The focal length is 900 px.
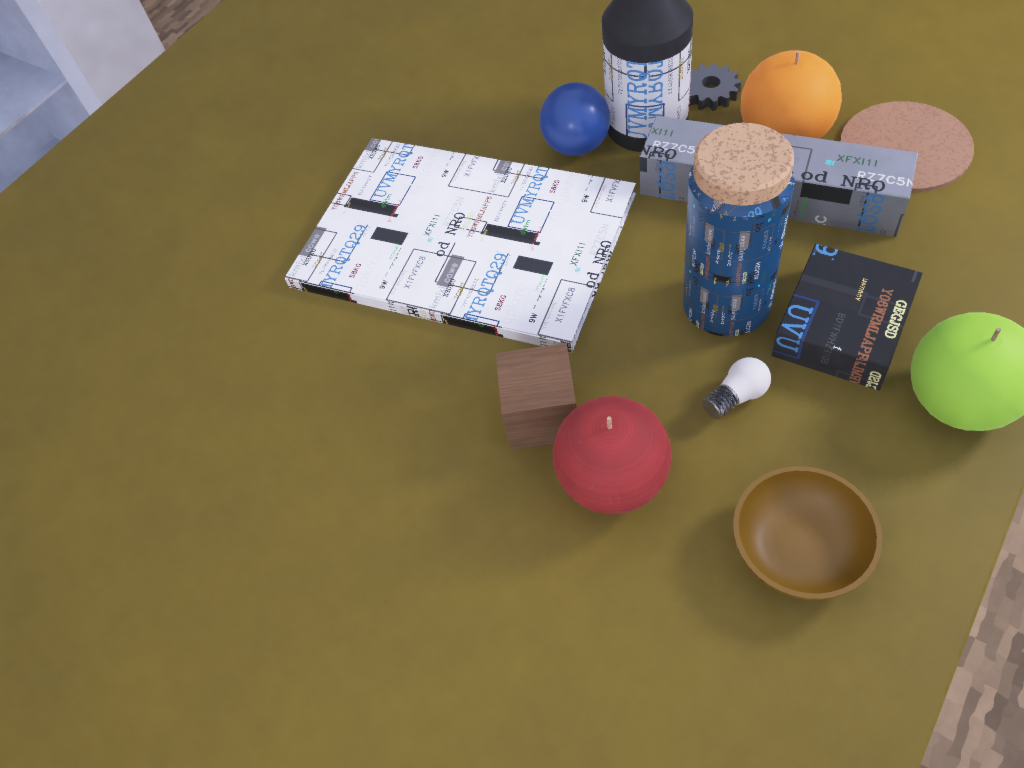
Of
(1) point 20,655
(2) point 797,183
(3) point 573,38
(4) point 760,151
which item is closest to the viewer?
(4) point 760,151

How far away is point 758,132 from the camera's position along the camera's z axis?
0.529 m

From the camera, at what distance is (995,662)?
137.4cm

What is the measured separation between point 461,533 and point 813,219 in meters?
0.348

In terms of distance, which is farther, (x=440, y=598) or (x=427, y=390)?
(x=427, y=390)

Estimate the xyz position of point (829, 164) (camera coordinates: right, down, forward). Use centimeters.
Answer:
(22.7, -15.7, 64.7)

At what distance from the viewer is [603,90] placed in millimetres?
781

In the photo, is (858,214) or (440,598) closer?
(440,598)

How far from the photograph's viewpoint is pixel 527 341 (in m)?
0.643

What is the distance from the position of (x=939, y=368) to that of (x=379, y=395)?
1.183 ft

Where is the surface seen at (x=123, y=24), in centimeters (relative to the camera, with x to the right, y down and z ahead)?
(-84.5, -78.2, 196.4)

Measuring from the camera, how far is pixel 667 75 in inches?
26.53

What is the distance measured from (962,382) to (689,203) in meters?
0.189

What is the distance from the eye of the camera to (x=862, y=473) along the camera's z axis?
0.558 meters

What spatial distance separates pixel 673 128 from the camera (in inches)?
27.04

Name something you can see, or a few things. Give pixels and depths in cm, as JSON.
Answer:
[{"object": "book", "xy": [467, 241], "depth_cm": 68.9}, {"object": "coaster", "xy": [918, 134], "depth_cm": 70.1}]

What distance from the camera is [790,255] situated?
0.658 metres

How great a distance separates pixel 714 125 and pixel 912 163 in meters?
0.143
